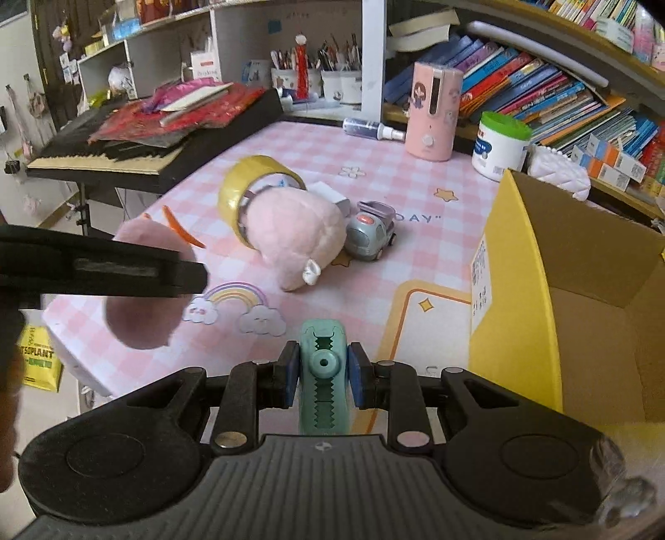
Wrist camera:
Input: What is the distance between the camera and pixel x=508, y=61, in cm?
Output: 42
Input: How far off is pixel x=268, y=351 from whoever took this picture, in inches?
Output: 10
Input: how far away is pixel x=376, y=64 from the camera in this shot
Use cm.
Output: 48
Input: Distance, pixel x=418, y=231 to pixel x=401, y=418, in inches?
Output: 13
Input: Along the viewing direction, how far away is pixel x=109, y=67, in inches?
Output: 34
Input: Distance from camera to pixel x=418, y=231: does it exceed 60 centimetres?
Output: no
